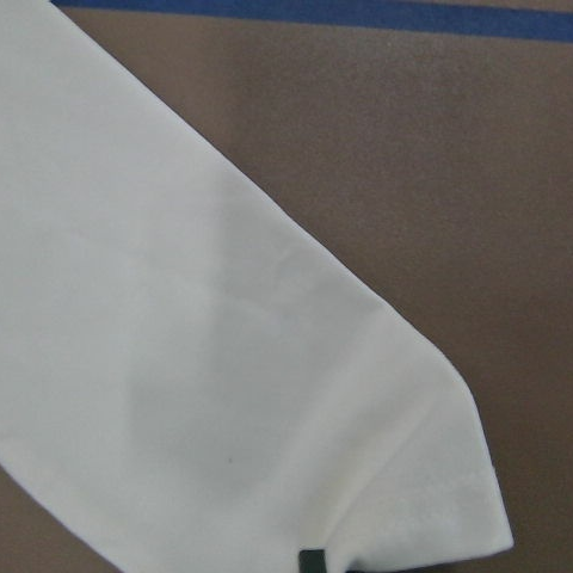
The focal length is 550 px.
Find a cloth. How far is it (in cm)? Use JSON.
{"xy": [173, 367], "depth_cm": 18.7}
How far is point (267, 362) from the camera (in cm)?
18.5
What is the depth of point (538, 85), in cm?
18.3
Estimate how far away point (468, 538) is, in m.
0.161
